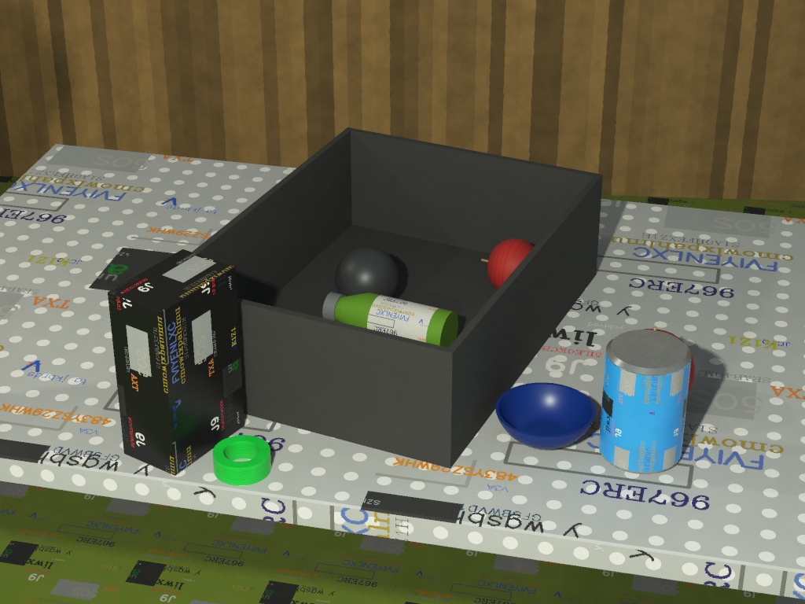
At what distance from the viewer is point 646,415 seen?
138.2cm

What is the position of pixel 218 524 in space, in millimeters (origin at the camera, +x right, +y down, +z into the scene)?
(-333, 402, 2897)

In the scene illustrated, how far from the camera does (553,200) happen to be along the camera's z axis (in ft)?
5.622

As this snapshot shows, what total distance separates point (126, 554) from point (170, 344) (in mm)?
1550

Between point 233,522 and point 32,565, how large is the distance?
14.25 inches

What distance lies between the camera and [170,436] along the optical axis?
1395 mm

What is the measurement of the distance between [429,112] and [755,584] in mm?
2809

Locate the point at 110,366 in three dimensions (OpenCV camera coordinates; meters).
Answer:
(-0.288, 0.064, 1.575)

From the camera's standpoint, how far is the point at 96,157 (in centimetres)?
201.2

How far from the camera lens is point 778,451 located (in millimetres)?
1449

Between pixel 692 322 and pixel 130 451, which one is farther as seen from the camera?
pixel 692 322

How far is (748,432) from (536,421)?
19.5cm

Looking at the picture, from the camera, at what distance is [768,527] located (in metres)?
1.350

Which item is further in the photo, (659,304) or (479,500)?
(659,304)

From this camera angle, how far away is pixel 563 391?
148.9 centimetres

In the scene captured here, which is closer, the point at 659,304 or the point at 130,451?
the point at 130,451

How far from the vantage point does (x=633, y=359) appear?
4.517ft
